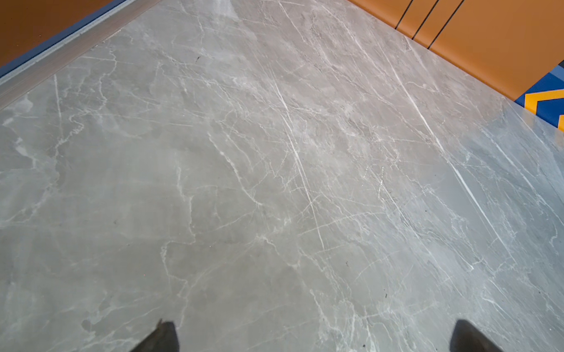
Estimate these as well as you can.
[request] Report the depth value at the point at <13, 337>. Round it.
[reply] 18 cm.
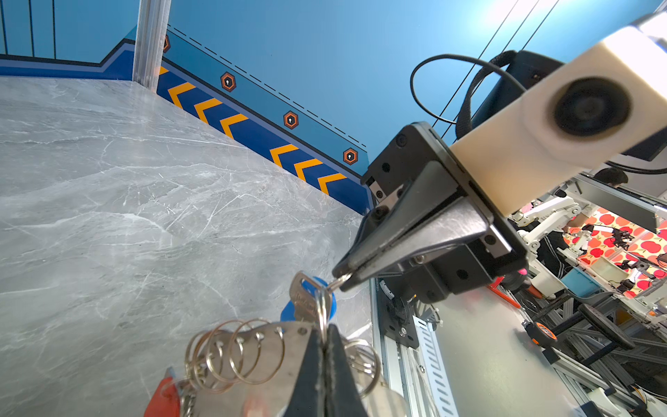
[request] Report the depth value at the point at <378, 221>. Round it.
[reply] 16 cm.
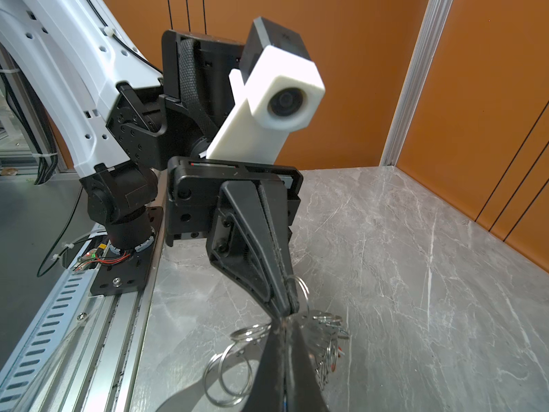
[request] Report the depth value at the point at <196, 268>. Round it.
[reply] 39 cm.
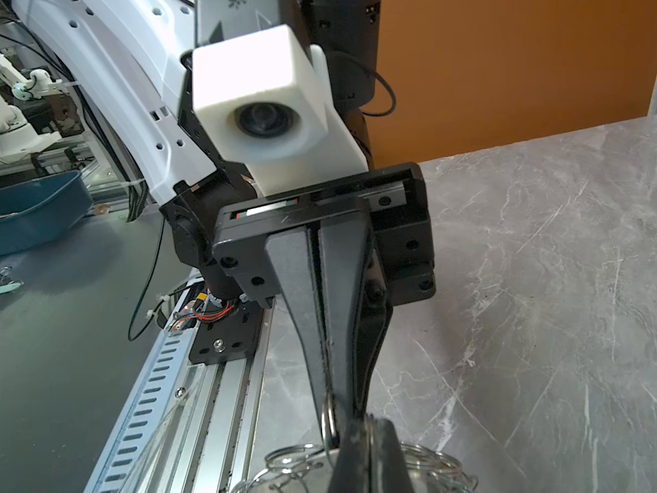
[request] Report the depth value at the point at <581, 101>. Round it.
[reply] 64 cm.
